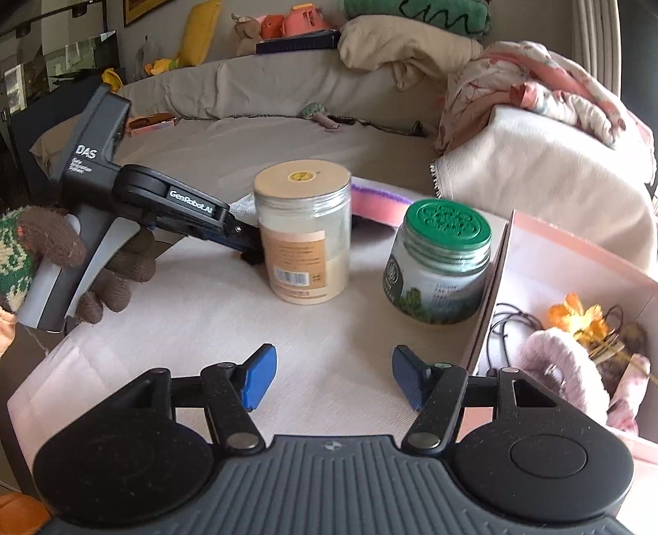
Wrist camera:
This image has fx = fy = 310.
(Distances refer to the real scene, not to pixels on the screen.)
Kindly provide the distance between the point at column 421, row 335 and the point at column 446, row 189. Roughly is fine. 0.21m
What's the range from the camera to the point at column 220, row 321? Roughly is fine. The camera is 0.24m from the point at column 220, row 321.
Could you check which is nearer to the camera, the point at column 189, row 47 or the point at column 318, row 121? The nearer one is the point at column 318, row 121.
distance camera the point at column 446, row 189
Roughly is fine. 0.36m from the camera.
